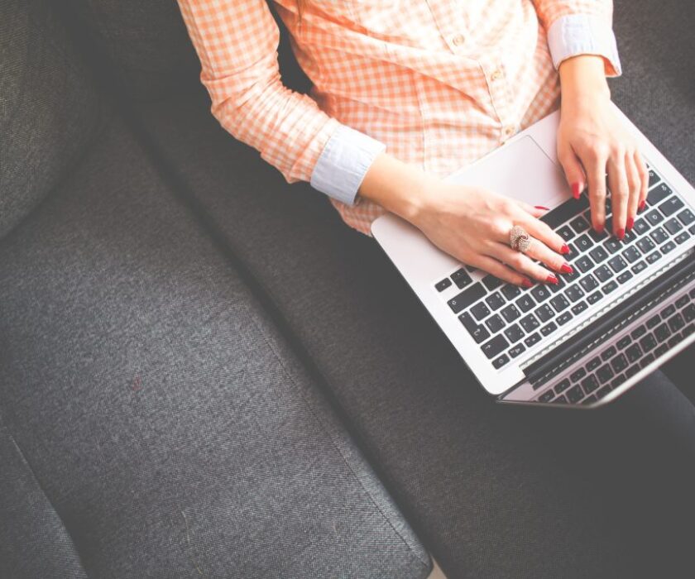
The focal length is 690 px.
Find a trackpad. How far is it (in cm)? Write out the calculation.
Location: (518, 174)
Edge pixels: (450, 175), (566, 182)
Span in the image = sqrt((566 - 450)^2 + (182 - 175)^2) = 116 px
Physical span ≈ 11.9 cm
Distance = focal length * physical span / span in the image = 690 * 11.9 / 116 = 70.8 cm
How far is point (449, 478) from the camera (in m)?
0.725
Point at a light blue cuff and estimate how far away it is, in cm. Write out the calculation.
Location: (344, 164)
Edge pixels: (327, 194), (362, 132)
Span in the image = sqrt((362 - 327)^2 + (194 - 132)^2) = 71 px
Physical span ≈ 7.3 cm
Distance = focal length * physical span / span in the image = 690 * 7.3 / 71 = 70.9 cm
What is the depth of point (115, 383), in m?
0.750
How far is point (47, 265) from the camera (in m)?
0.787
